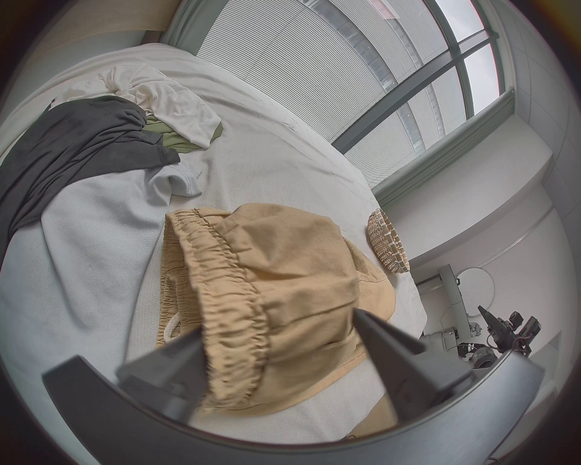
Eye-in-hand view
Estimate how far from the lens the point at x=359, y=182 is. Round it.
Looks like 1.08 m.
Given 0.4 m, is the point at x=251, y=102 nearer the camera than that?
Nope.
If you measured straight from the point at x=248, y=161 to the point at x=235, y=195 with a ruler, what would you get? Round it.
The distance is about 0.11 m.
